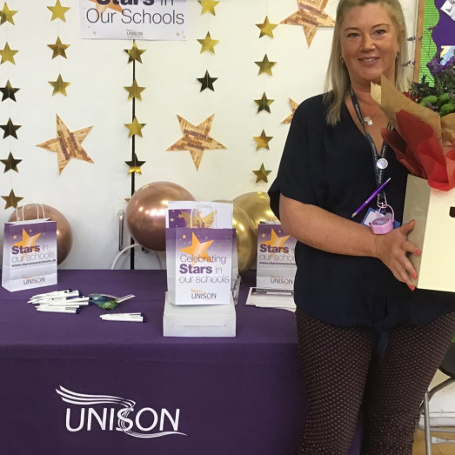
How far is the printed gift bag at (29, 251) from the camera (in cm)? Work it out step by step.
Edges: (28, 220), (28, 289)
Real size ≈ 24.8 cm
Size in the image = 289 − 220 = 69 px
Focal length ≈ 600 px
Distance = focal length × real size ÷ size in the image = 600 × 24.8 ÷ 69 = 215.7 cm
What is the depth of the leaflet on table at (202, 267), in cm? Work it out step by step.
Edges: (202, 228), (202, 305)
Real size ≈ 23.5 cm
Size in the image = 305 − 228 = 77 px
Distance = focal length × real size ÷ size in the image = 600 × 23.5 ÷ 77 = 183.1 cm
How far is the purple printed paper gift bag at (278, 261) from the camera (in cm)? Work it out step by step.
Edges: (277, 223), (275, 290)
Real size ≈ 24.1 cm
Size in the image = √((277 − 275)² + (290 − 223)²) = 67 px
Distance = focal length × real size ÷ size in the image = 600 × 24.1 ÷ 67 = 215.8 cm
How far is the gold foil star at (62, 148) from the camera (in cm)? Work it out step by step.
Edges: (58, 115), (58, 174)
Real size ≈ 24.1 cm
Size in the image = 174 − 115 = 59 px
Distance = focal length × real size ÷ size in the image = 600 × 24.1 ÷ 59 = 245.1 cm
